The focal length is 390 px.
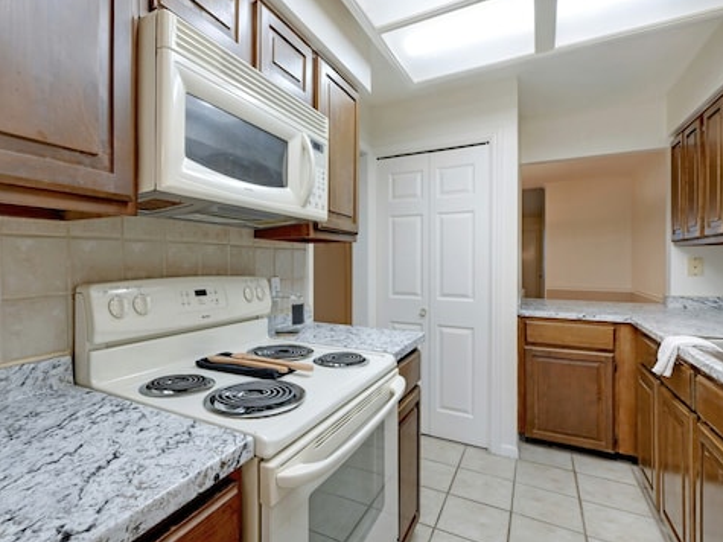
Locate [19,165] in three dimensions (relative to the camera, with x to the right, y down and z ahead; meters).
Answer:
(-0.57, -0.18, 0.58)

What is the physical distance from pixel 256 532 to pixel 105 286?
0.69 m

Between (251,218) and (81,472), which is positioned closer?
(81,472)

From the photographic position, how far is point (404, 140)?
2.83 metres

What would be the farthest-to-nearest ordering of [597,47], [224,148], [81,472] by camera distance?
[597,47] > [224,148] > [81,472]

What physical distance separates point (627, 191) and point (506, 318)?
2.86 metres

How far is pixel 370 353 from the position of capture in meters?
1.38

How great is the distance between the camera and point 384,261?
2927mm

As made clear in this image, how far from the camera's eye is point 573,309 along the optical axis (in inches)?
110

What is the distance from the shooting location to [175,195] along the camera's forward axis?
2.77 ft

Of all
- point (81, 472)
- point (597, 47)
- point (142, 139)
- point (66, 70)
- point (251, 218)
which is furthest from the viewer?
point (597, 47)

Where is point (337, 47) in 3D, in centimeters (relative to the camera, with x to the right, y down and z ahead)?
(-11, -94, 163)

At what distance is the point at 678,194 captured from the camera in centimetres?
276

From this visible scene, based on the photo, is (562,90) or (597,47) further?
(562,90)

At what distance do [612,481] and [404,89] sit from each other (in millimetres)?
2600

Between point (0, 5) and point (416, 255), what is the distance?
8.16ft

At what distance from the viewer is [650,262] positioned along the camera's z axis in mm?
3701

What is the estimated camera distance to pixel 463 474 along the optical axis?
7.80 ft

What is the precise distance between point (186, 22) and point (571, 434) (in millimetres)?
2941

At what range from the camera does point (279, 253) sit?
70.8 inches

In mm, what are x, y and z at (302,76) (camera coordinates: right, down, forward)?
(-224, -712, 1400)

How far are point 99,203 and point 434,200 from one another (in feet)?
7.51

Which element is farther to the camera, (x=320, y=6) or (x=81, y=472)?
(x=320, y=6)
